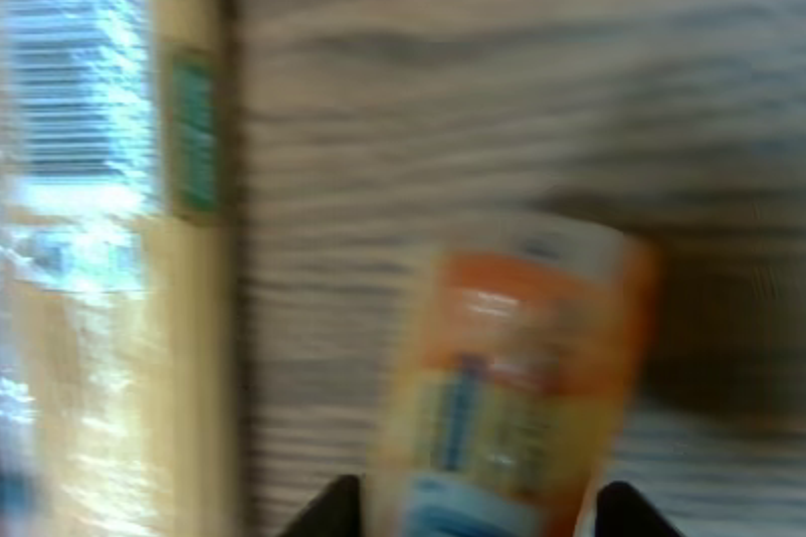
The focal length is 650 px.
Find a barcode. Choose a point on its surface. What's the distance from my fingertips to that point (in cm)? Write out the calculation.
Where the fingertips would meet: at (487, 512), depth ≈ 9.5 cm
Barcode: at (77, 27), depth ≈ 11.4 cm
Ahead = object depth − fingertip depth = 11.4 − 9.5 = 1.9 cm
Right of the fingertips ≈ -7.2 cm
Down from the fingertips ≈ -7.8 cm
Distance = √(ahead² + right² + down²) = √(1.9² + (-7.2)² + (-7.8)²) = 10.8 cm
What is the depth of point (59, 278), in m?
0.121
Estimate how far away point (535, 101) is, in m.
0.118
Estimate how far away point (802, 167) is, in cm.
10.6
